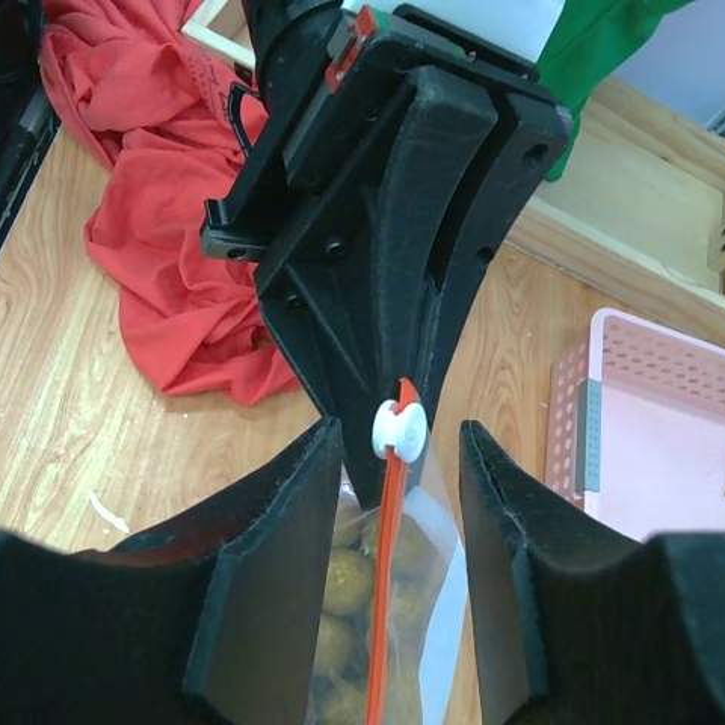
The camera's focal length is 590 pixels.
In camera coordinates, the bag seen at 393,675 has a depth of 170 mm.
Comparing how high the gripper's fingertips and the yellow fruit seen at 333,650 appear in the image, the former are higher.
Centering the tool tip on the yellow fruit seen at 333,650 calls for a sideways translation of 24 mm left.
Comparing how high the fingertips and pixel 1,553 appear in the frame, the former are higher.
